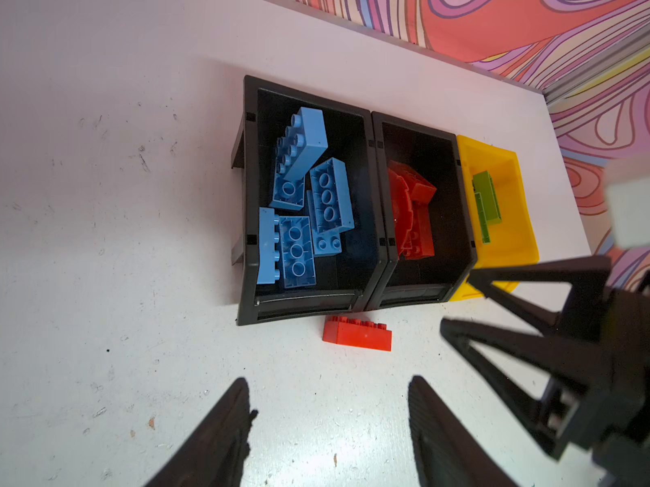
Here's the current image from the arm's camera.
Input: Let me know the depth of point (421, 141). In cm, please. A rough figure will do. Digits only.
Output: 30
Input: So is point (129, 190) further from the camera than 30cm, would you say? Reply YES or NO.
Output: NO
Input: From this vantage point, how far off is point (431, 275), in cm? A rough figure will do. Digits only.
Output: 33
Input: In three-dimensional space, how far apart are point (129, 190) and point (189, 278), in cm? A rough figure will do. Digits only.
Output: 8
